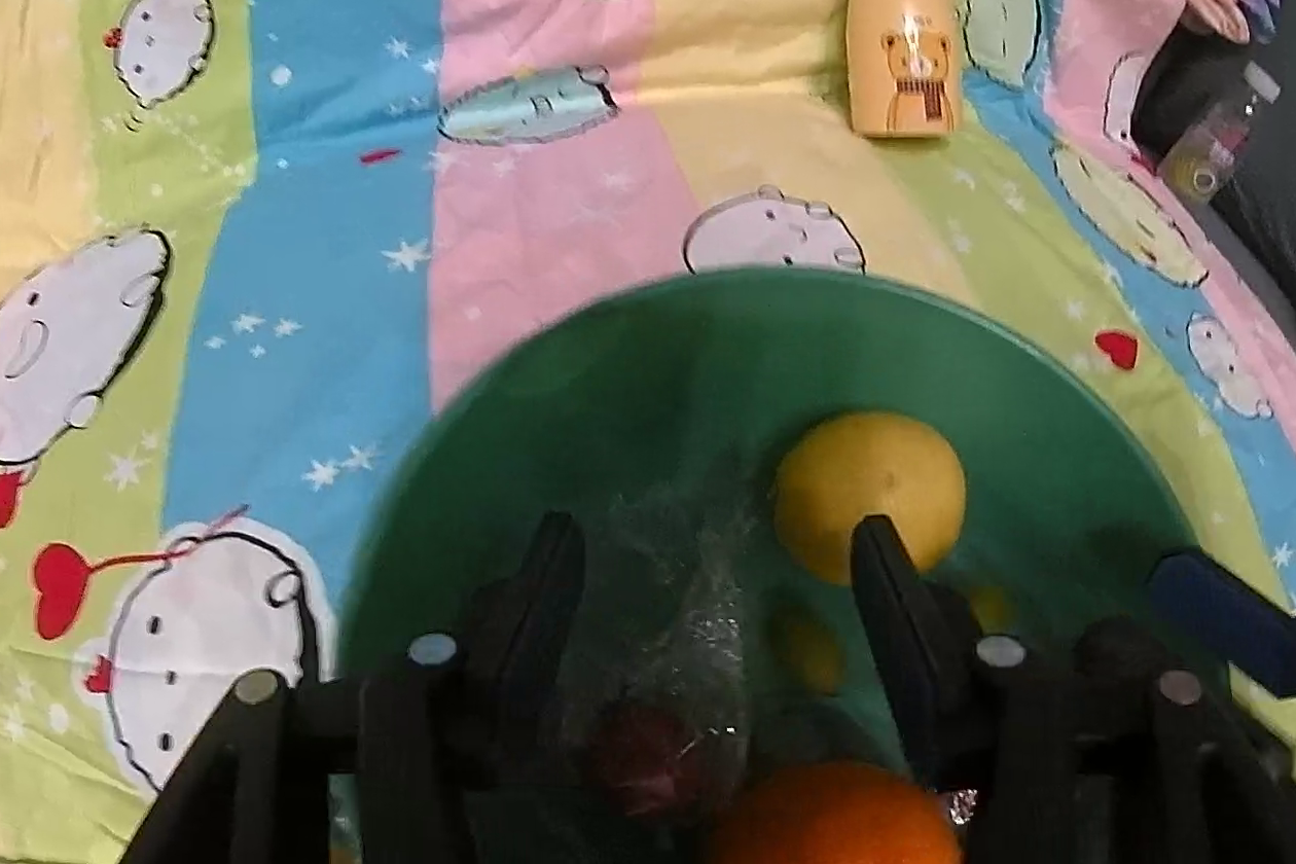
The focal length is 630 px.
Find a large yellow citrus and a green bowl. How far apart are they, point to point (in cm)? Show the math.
Large yellow citrus: pixel (868, 496), depth ≈ 16.2 cm
Green bowl: pixel (539, 439), depth ≈ 14.8 cm
Offset in the image plane ≈ 8.5 cm
Depth offset = 16.2 - 14.8 = 1.4 cm
Distance = √(offset in the image plane² + depth offset²) = √(8.5² + 1.4²) = 8.6 cm
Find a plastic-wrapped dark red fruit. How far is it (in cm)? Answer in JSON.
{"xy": [652, 758], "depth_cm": 13.2}
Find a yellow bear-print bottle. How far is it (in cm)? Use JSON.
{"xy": [904, 38], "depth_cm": 30.6}
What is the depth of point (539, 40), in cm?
30.1
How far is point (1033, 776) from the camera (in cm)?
5.2
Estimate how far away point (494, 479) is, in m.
0.14
